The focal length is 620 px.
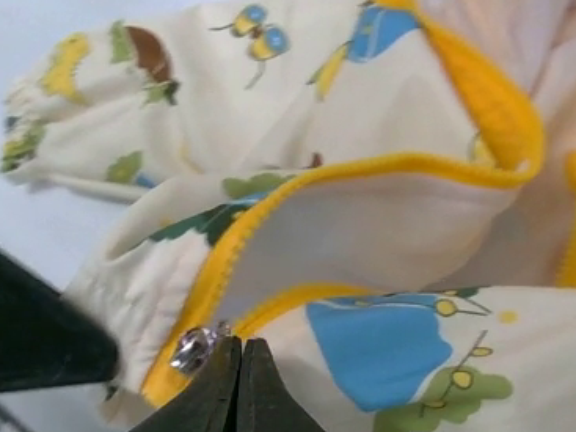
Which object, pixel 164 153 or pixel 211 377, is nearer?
pixel 211 377

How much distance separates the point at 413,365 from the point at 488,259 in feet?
0.524

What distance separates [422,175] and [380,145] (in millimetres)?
101

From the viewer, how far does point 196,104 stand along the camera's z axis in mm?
399

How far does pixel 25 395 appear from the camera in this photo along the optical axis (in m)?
0.390

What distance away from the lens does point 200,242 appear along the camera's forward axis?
0.166 m

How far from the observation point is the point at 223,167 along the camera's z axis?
0.376 metres

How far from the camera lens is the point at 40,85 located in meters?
0.446

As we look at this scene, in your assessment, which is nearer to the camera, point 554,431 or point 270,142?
point 554,431

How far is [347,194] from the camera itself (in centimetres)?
18.6

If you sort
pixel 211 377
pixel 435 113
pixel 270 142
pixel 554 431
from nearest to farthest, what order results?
pixel 211 377 < pixel 554 431 < pixel 435 113 < pixel 270 142

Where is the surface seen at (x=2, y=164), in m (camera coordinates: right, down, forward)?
(-0.211, -0.038, 0.452)

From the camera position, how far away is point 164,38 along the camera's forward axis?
1.367 ft

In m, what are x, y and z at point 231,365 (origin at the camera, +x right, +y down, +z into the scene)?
(-0.011, 0.030, 0.120)

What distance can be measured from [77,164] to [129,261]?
10.91 inches

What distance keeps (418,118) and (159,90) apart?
0.192 m

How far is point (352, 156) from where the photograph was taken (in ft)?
0.981

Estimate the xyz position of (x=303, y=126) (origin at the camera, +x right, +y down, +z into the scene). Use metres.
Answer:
(0.008, -0.046, 0.327)

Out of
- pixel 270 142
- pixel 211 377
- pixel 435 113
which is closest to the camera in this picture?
pixel 211 377

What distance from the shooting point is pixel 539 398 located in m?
0.155

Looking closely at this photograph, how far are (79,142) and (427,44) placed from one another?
0.817 ft

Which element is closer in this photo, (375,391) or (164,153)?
(375,391)

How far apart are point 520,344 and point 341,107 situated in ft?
0.595
